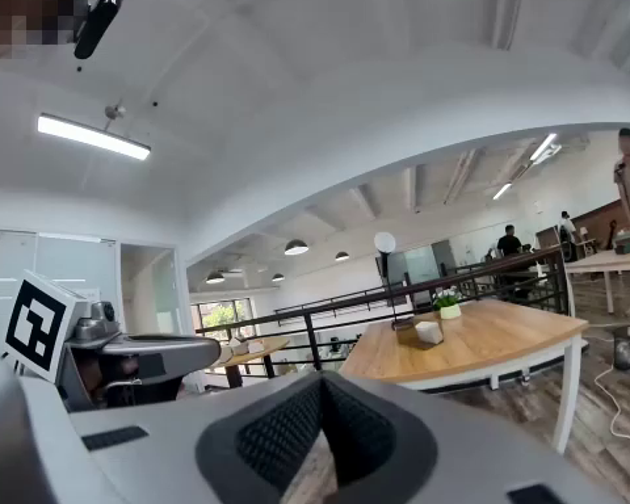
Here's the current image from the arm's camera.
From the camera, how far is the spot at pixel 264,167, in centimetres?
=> 258.6 centimetres
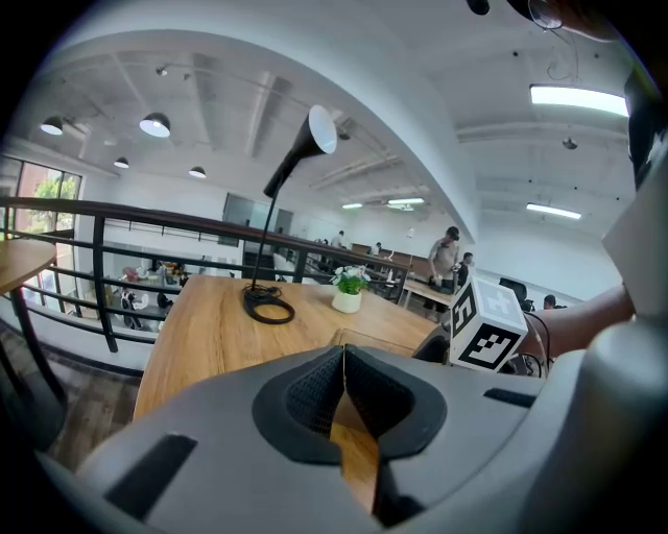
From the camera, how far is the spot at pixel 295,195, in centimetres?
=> 553.8 centimetres
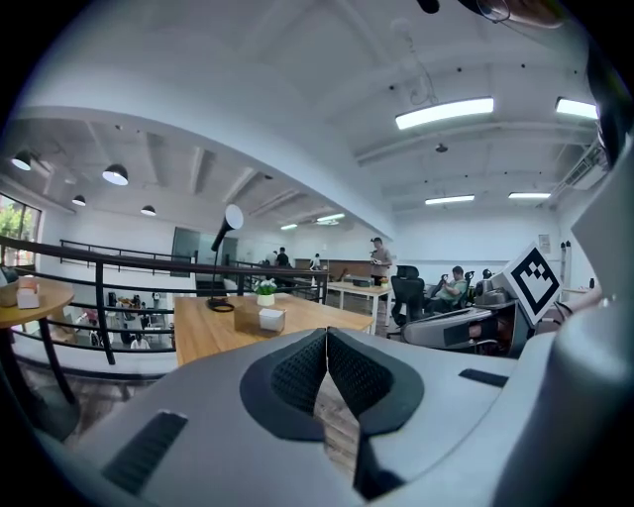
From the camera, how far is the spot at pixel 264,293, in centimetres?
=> 103.6 centimetres
